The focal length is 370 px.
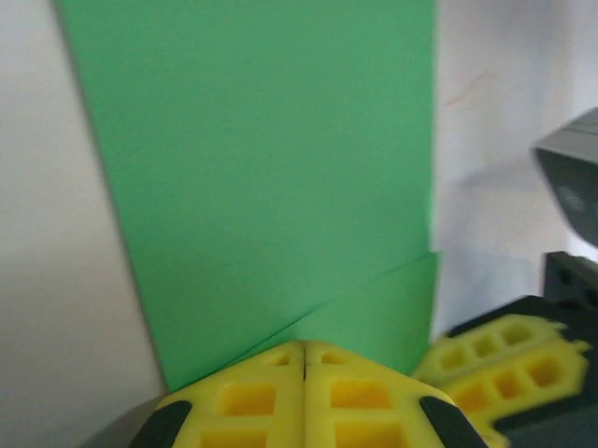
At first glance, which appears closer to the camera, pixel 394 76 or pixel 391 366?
pixel 394 76

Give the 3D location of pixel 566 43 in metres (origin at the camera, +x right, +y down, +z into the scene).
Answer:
(0.159, -0.107, 0.217)

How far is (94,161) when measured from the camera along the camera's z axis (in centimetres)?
6.0

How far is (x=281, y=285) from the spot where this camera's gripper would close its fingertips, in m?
0.021

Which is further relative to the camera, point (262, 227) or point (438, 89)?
point (438, 89)

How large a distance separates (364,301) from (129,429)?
0.234 ft

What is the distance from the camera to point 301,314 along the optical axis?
0.097 metres

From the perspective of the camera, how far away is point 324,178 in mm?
96

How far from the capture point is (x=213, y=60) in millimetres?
71

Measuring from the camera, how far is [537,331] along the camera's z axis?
0.420 ft

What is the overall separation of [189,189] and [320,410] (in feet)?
0.153

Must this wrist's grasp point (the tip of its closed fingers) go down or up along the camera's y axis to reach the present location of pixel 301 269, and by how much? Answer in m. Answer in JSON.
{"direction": "up", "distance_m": 0.023}

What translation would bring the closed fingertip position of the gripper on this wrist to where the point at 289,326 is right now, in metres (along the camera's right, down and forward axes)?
(-0.004, -0.008, 0.001)

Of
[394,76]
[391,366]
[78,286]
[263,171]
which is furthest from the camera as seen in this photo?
[391,366]

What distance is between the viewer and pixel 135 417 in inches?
2.78

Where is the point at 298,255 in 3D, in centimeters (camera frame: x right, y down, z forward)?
(0.0, 0.8, 9.3)

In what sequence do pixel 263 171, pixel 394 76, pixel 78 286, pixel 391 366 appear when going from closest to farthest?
pixel 78 286 < pixel 263 171 < pixel 394 76 < pixel 391 366

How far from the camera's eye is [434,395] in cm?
6.6

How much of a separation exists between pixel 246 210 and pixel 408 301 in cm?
8.0

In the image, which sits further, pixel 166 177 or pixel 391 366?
pixel 391 366

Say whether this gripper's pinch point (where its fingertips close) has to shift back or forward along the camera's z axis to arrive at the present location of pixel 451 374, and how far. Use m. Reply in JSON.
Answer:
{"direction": "forward", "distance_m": 0.037}

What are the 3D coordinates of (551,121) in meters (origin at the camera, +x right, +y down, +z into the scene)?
(0.152, -0.061, 0.219)

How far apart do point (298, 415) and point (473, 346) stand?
0.103m

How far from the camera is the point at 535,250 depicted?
0.763 feet

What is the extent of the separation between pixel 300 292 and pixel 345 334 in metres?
0.026

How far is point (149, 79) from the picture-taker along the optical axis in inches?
2.50

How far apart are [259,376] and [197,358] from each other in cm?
1.5
